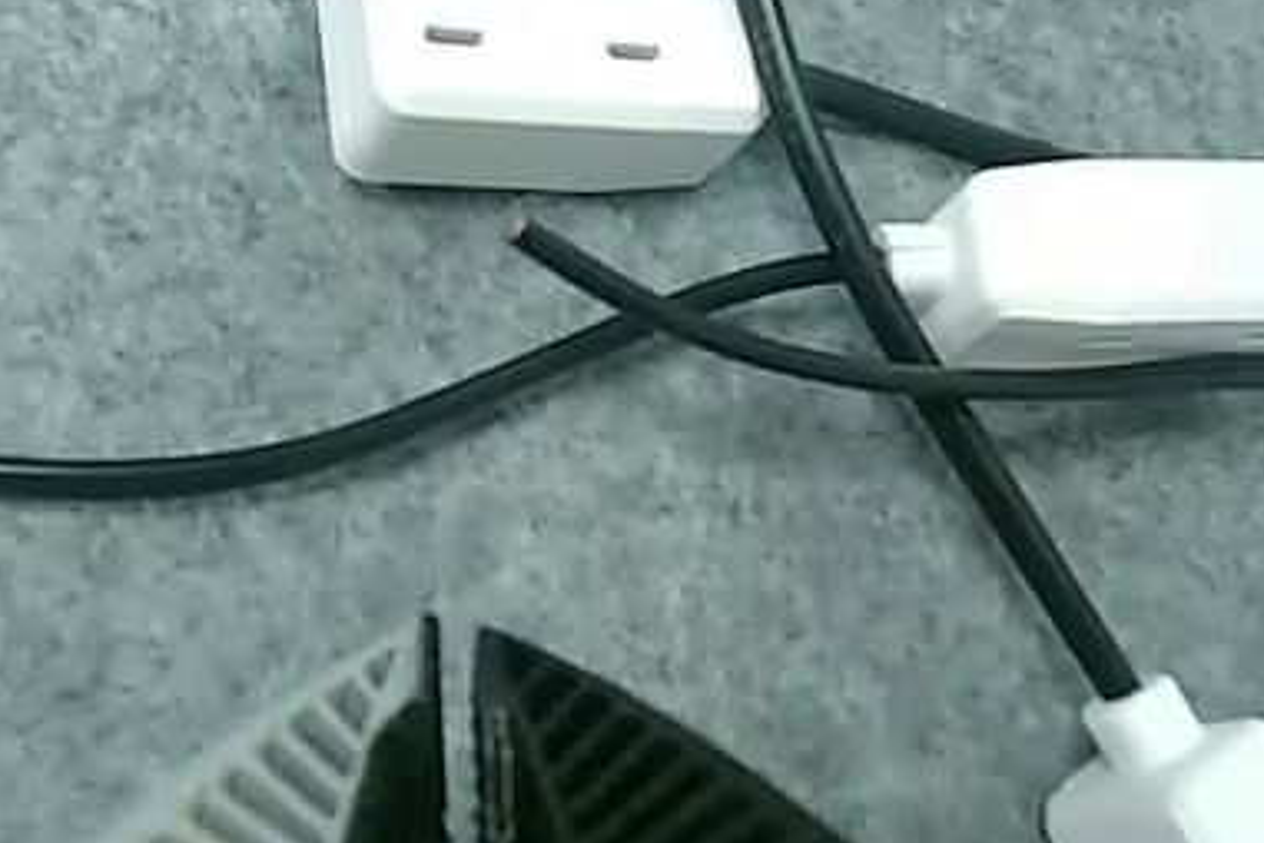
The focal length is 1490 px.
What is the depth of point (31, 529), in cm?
14.9
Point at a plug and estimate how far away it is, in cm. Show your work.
Pixel: (515, 41)
Endpoints: (321, 29), (746, 44)
Span in pixels = sqrt((746 - 321)^2 + (44 - 29)^2) = 425 px
Actual span ≈ 4.8 cm
Depth = focal length * actual span / span in pixels = 1490 * 4.8 / 425 = 16.8 cm
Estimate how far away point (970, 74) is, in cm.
20.6
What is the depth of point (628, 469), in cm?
17.2
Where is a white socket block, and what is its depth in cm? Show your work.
Pixel: (1059, 263)
Endpoints: (1112, 160), (1130, 361)
Span in pixels = sqrt((1130 - 1112)^2 + (361 - 160)^2) = 202 px
Actual span ≈ 2.3 cm
Depth = focal length * actual span / span in pixels = 1490 * 2.3 / 202 = 17.0 cm
